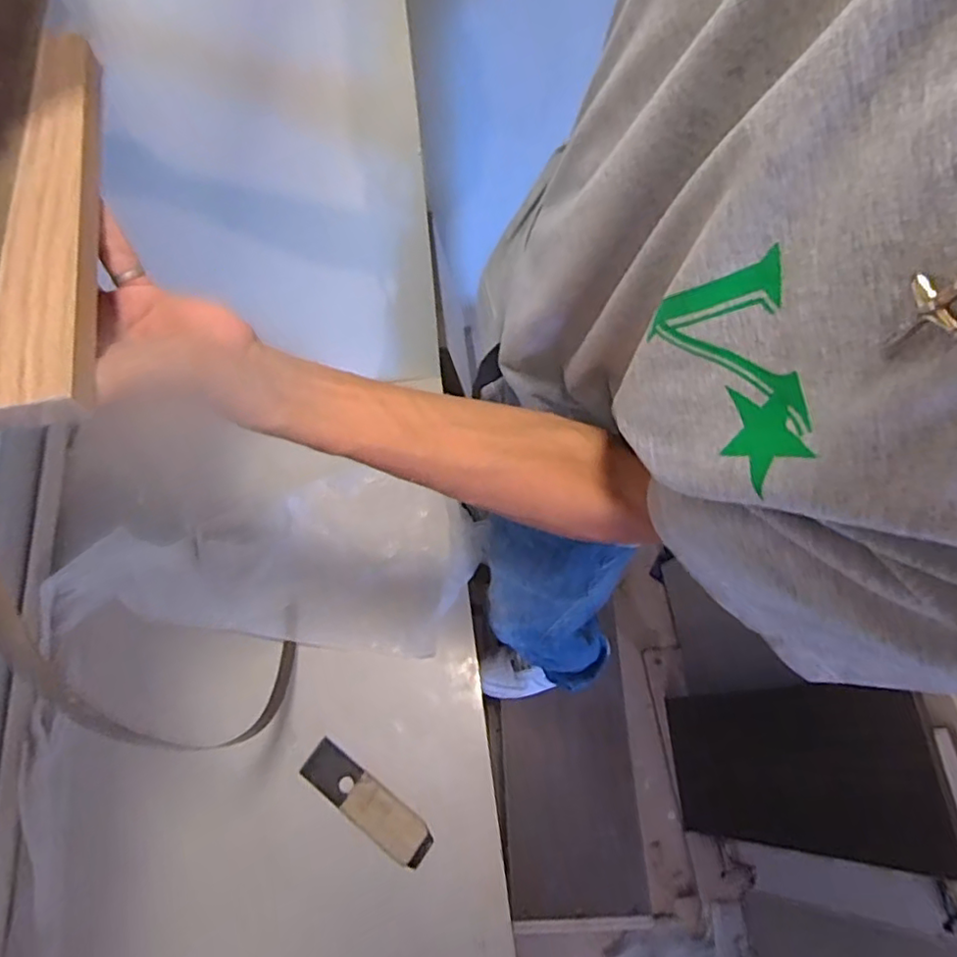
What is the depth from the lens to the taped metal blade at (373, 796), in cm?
73.8
